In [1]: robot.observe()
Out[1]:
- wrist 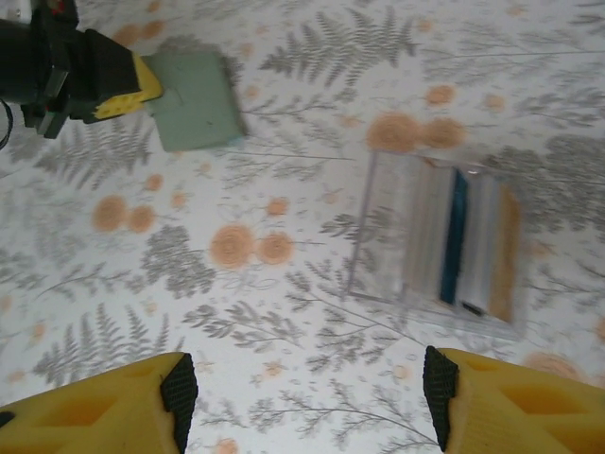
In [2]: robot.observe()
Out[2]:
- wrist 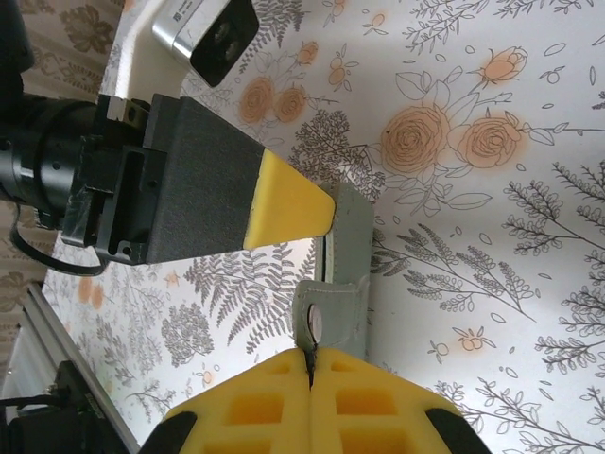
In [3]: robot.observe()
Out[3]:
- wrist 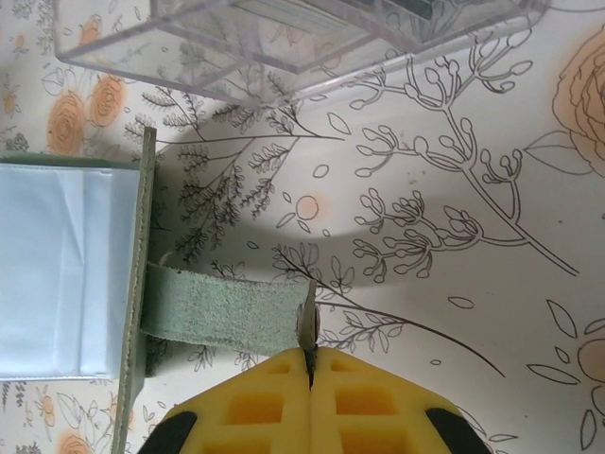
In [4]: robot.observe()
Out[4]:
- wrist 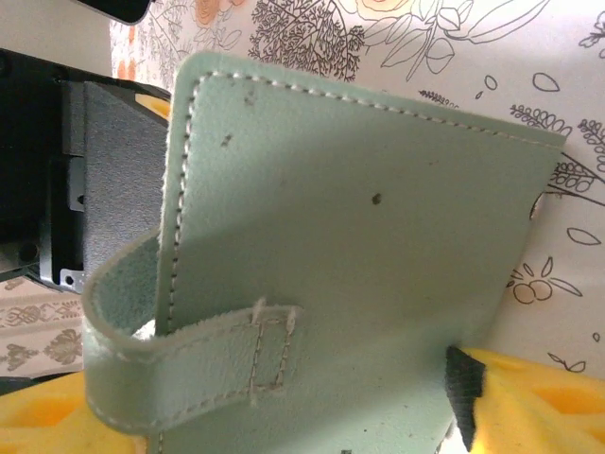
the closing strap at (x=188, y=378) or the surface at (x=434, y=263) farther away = the surface at (x=434, y=263)
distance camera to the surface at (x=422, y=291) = 7.8cm
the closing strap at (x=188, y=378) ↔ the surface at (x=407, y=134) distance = 5.1cm
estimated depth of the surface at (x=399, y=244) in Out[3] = 11.6cm
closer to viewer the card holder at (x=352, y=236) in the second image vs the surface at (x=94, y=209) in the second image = the surface at (x=94, y=209) in the second image
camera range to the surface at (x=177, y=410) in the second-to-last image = 6.3cm
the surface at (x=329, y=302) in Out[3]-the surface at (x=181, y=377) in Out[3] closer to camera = the surface at (x=329, y=302) in Out[3]
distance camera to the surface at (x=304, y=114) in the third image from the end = 26.4cm
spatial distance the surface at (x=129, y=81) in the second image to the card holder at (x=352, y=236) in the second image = 11.9cm
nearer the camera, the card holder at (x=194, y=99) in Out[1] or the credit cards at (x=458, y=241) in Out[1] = the credit cards
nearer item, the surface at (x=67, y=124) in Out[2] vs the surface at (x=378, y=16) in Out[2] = the surface at (x=67, y=124) in Out[2]
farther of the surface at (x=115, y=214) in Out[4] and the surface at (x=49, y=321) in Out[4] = the surface at (x=49, y=321) in Out[4]
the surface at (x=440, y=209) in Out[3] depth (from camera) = 11.0cm
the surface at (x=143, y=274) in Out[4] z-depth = 6.4cm
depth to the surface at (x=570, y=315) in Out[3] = 9.3cm
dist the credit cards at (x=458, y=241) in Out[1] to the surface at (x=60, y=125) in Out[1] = 32.2cm
